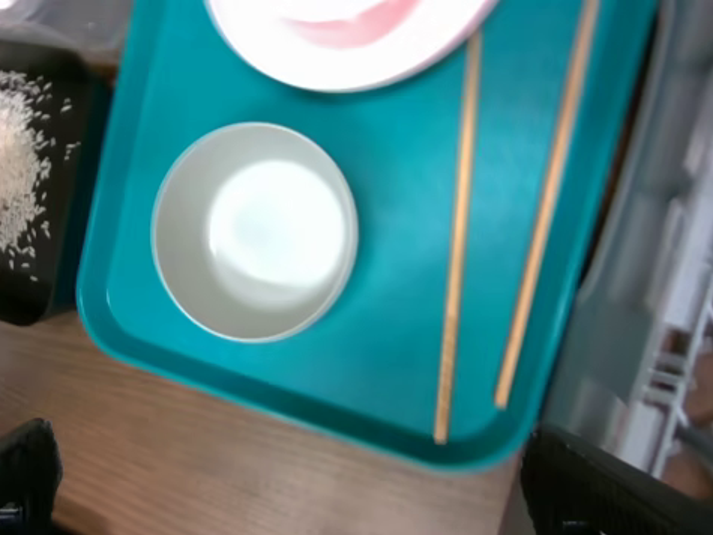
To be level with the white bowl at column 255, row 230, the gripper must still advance 0.224 m.
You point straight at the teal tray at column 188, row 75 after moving 0.070 m to the left and 0.053 m up.
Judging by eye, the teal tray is 0.332 m from the camera.
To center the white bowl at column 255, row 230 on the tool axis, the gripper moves 0.022 m to the left and 0.037 m down.
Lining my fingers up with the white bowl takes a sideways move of 0.022 m to the left.
